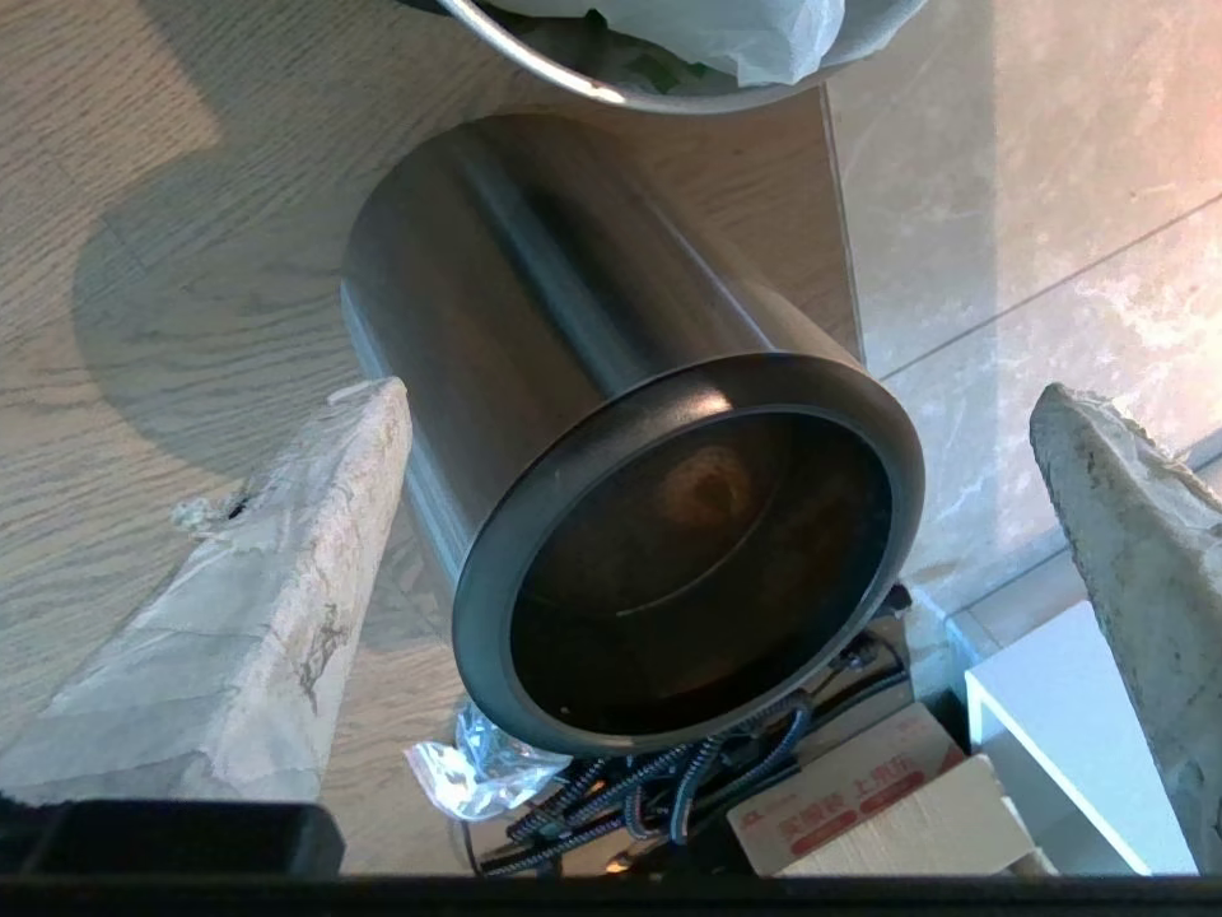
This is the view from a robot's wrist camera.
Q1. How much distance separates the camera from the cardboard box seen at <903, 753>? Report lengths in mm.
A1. Approximately 1018 mm.

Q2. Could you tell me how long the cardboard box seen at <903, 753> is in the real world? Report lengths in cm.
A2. 28.7 cm.

